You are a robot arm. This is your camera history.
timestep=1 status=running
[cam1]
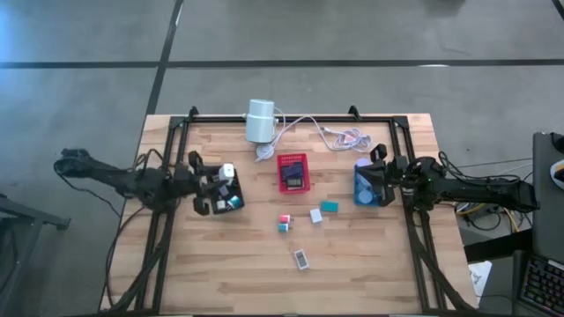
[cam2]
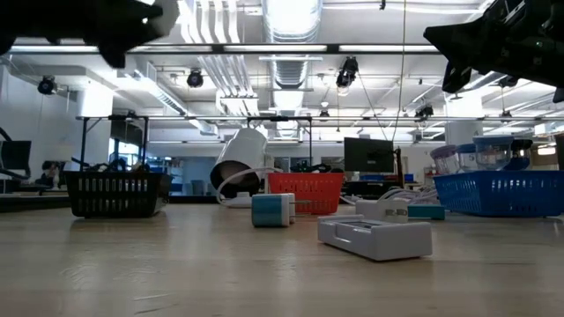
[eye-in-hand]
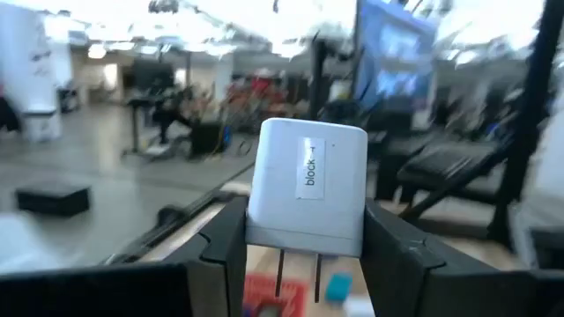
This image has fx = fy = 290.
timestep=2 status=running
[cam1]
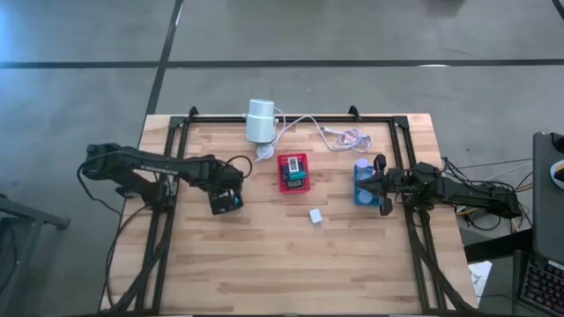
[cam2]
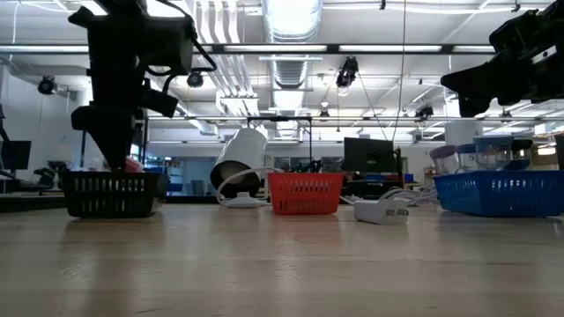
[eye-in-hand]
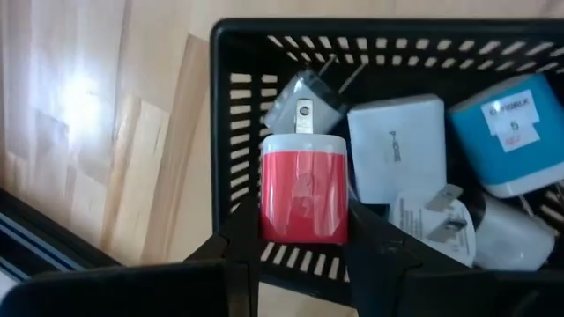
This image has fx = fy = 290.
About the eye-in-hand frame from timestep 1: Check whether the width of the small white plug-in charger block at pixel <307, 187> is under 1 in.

no

